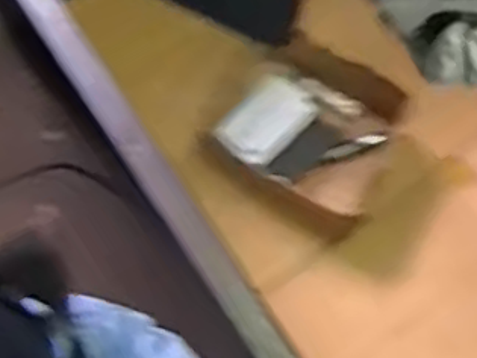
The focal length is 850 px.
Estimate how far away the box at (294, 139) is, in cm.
95.2
